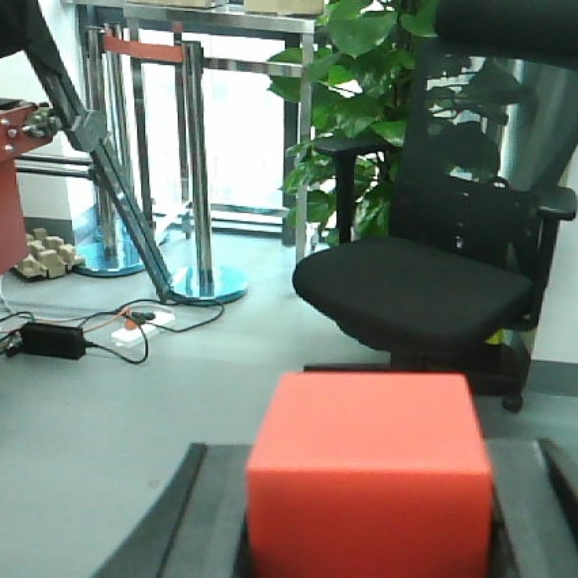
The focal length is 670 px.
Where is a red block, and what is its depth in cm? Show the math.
Location: (369, 474)
Edge pixels: (248, 512), (490, 512)
Span in the image = 490 − 248 = 242 px
Real span ≈ 3.0 cm
Depth = focal length × real span / span in the image = 670 × 3.0 / 242 = 8.3 cm
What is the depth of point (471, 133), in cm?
172.0
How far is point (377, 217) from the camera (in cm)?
213.5
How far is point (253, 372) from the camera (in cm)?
198.0
